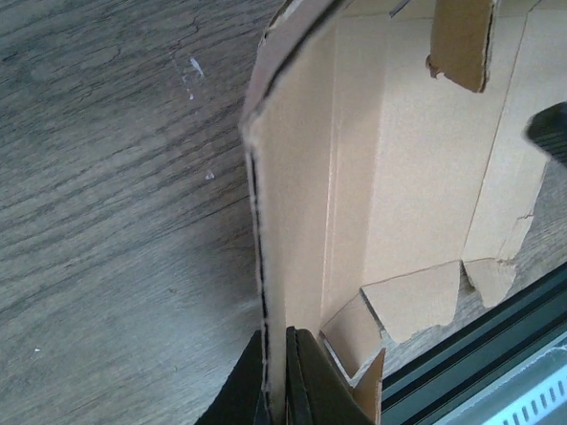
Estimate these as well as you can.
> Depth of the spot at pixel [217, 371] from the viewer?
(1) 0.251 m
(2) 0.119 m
(1)
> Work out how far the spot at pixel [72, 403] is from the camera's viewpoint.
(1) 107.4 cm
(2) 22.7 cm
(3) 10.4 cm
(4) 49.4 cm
(2)
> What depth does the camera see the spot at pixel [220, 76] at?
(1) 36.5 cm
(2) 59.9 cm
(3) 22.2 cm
(3)
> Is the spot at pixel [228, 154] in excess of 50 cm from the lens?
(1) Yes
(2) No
(2)
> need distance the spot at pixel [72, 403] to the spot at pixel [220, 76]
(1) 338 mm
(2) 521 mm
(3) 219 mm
(3)
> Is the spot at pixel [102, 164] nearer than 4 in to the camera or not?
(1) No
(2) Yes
(1)
